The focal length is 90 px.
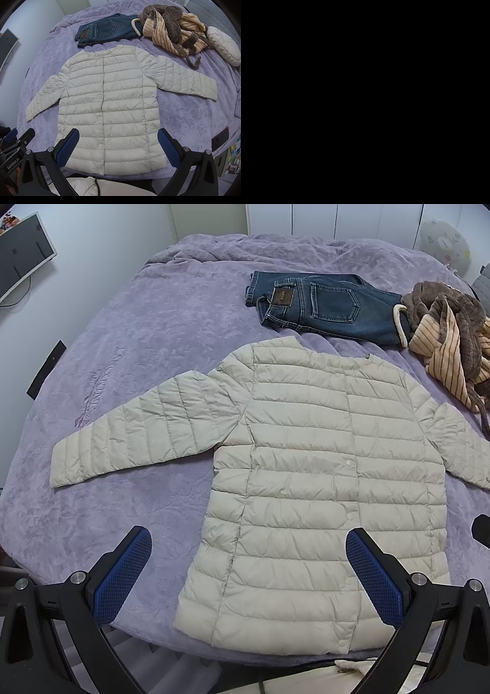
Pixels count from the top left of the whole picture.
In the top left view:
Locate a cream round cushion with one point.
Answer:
[224,45]

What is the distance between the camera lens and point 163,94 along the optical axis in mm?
331

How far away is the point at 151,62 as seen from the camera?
346 millimetres

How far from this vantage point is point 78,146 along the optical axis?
0.960ft

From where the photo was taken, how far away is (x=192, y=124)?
284 mm

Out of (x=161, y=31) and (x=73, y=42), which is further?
(x=73, y=42)

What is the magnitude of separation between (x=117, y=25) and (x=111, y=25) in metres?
0.033

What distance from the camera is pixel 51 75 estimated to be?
452mm

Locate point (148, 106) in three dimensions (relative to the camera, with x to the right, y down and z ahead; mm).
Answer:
(105, 13, 306)

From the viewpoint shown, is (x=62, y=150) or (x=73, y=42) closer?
(x=62, y=150)

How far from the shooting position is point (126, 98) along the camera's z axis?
328 mm

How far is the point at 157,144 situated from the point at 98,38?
1.976 ft

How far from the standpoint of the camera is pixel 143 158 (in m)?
0.251

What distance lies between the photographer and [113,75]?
373 mm

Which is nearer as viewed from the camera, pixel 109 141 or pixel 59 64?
pixel 109 141

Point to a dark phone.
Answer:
(220, 138)

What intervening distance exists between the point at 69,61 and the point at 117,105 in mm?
359

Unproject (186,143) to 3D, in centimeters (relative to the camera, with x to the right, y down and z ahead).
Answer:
(27.3, 16.5, 26.5)

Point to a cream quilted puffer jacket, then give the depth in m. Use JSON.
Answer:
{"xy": [110, 102], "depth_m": 0.330}

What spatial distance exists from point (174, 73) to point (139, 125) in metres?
0.263
